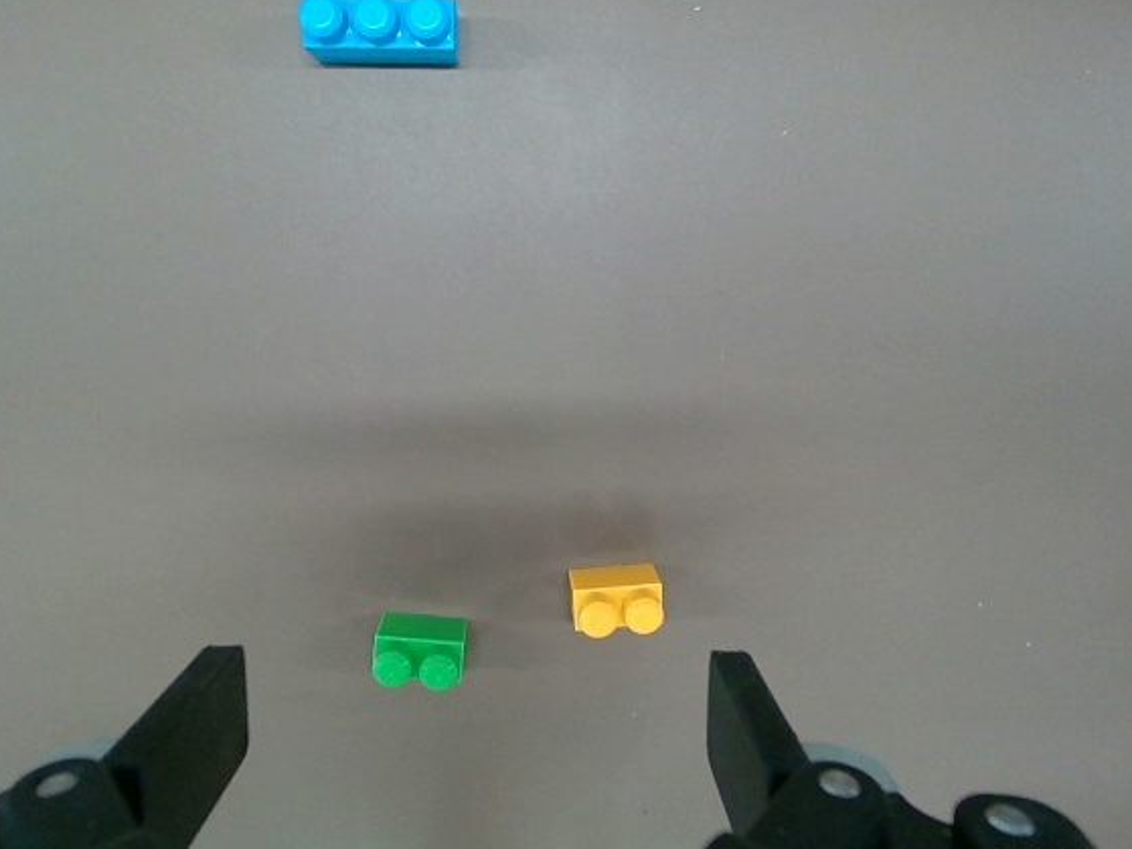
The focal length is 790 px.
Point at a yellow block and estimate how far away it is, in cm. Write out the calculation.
Location: (614, 598)
Opposite edges: (571, 604), (664, 598)
Size in the image = sqrt((664 - 571)^2 + (604 - 598)^2) = 93 px
Actual size: about 6.4 cm
Distance = focal length * actual size / size in the image = 790 * 6.4 / 93 = 54.4 cm
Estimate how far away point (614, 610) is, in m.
0.53
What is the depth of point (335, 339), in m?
0.55
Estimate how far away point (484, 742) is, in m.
0.60
